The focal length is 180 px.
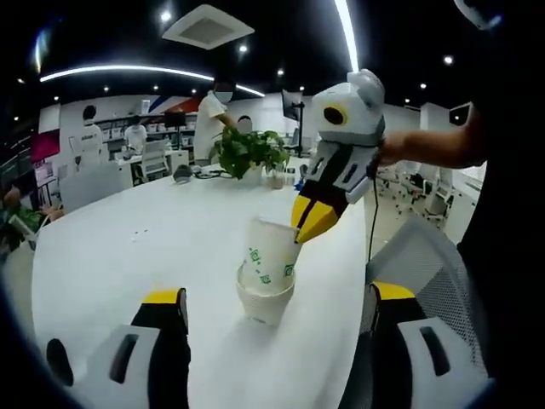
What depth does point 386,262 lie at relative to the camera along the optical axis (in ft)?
1.093

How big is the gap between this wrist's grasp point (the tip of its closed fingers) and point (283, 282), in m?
0.081

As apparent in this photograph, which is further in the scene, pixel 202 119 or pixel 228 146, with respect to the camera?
pixel 202 119

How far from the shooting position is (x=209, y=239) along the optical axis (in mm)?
457

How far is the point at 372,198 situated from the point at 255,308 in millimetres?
3703

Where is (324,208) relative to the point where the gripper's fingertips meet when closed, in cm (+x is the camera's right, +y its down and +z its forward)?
(5.0, -4.6, 5.0)

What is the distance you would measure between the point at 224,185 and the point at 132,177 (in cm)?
240.0

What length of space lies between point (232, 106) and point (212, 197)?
260.70 inches

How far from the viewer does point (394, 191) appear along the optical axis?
151.30 inches

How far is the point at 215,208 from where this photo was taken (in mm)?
647

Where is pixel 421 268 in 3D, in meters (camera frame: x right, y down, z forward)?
(0.280, 0.125, 0.248)

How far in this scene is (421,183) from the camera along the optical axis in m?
2.193

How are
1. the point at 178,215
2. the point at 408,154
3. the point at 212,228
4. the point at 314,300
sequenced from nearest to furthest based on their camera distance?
the point at 408,154, the point at 314,300, the point at 212,228, the point at 178,215

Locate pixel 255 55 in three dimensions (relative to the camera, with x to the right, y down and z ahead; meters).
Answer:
(-0.487, -3.339, 3.022)

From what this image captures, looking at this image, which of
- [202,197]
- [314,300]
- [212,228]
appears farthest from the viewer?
[202,197]

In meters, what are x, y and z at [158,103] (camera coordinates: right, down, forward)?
(-3.711, -3.165, 4.113)

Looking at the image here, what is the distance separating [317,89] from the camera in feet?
15.756

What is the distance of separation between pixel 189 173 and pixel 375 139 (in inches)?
39.53

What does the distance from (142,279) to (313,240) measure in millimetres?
439

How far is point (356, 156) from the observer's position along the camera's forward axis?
0.181 m

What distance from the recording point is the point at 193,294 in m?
0.279

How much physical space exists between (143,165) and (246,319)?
2.968m

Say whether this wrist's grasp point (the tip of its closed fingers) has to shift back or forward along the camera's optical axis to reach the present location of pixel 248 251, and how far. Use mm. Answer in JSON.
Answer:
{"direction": "forward", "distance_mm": 69}

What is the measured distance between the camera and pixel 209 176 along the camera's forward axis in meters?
1.058

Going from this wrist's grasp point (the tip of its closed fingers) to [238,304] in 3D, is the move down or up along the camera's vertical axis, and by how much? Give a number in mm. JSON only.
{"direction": "down", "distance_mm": 125}

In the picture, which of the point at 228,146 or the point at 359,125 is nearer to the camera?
the point at 359,125

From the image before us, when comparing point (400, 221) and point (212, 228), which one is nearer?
point (212, 228)
